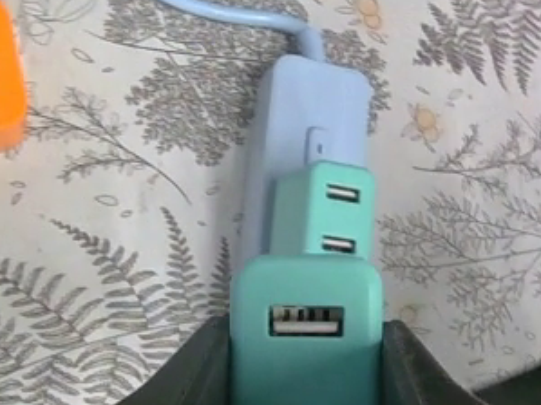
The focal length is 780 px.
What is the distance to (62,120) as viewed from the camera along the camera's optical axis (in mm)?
314

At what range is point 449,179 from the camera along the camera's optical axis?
1.213ft

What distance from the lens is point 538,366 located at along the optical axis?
0.922ft

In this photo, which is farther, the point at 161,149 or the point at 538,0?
the point at 538,0

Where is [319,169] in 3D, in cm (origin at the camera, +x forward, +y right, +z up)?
(26.6, 1.7, 1.1)

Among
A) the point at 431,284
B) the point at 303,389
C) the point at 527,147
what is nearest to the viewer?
the point at 303,389

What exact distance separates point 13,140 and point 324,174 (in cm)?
11.8

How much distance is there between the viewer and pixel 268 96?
0.32m

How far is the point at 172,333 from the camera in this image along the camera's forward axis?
0.32 meters

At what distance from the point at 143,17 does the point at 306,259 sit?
22.7 centimetres

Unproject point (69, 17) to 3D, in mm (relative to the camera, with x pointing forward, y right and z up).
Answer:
(321, -80, 74)

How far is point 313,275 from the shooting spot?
0.13 meters

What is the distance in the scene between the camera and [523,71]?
15.52 inches

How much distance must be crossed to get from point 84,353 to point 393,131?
170 mm

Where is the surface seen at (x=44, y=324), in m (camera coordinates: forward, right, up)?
(0.300, -0.085, -0.047)

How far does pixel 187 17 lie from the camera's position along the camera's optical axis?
0.34m

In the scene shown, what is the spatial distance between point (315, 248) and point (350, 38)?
5.45 inches

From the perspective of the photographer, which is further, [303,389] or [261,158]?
[261,158]

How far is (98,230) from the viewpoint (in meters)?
0.31

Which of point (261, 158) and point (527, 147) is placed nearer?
point (261, 158)

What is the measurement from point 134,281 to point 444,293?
0.470 ft

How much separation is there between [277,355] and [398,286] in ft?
0.76

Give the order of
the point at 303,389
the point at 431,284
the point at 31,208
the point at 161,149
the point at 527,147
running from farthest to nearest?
the point at 527,147, the point at 431,284, the point at 161,149, the point at 31,208, the point at 303,389
